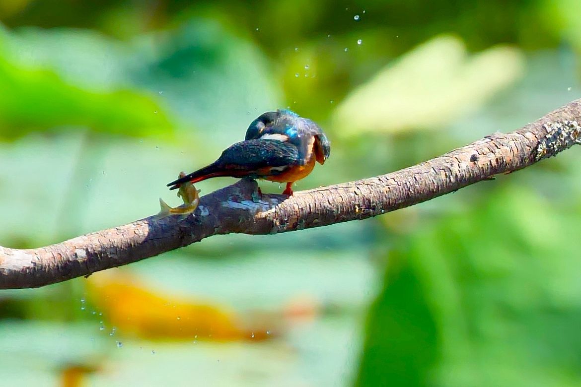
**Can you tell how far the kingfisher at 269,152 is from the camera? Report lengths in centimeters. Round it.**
Looks like 74 centimeters.

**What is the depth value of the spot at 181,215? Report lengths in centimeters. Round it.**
I'd estimate 70 centimeters.

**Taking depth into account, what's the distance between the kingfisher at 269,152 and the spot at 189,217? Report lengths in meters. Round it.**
0.08 meters

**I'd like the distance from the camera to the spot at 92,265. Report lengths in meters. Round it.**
Estimated at 0.68 meters.

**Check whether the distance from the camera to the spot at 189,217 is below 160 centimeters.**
Yes

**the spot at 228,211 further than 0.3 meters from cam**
Yes

